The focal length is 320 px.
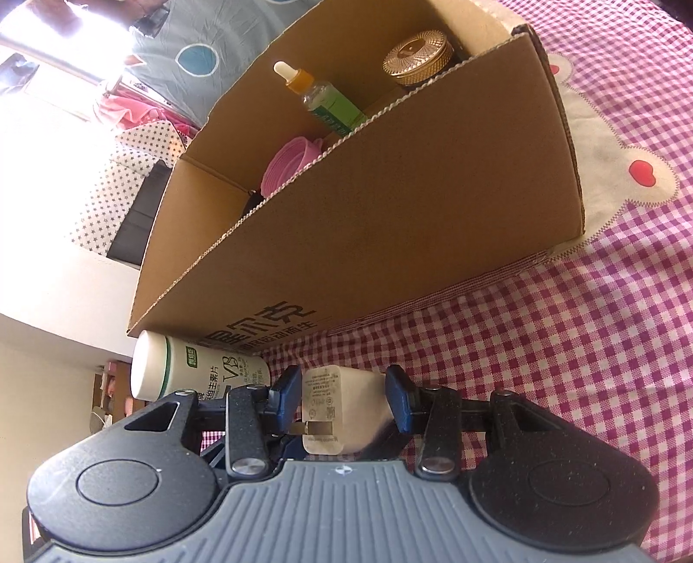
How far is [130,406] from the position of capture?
80.0 centimetres

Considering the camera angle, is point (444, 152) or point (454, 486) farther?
point (444, 152)

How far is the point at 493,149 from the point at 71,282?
100.1 cm

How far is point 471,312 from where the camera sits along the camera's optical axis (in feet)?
0.497

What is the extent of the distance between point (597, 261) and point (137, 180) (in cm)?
124.3

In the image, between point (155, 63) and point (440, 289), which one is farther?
point (155, 63)

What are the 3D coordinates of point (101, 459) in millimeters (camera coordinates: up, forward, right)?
(-33, 46, -50)

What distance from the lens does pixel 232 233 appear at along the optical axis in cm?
11.2

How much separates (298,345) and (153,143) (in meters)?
1.240

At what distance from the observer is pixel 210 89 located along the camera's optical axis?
126.0cm

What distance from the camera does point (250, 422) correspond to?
0.252 ft

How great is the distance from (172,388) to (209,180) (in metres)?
0.228

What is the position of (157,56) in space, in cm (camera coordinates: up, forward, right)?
(112.9, 102.0, -88.2)

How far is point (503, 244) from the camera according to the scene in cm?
12.7

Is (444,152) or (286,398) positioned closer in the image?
(444,152)

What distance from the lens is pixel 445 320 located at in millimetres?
161

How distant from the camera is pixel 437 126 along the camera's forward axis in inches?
2.90

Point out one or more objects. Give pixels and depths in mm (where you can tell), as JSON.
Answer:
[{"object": "box", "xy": [390, 217], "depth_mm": 109}, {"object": "pink lid", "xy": [289, 165]}, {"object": "dropper bottle", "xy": [320, 98], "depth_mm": 222}, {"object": "charger", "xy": [341, 407], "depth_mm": 106}]
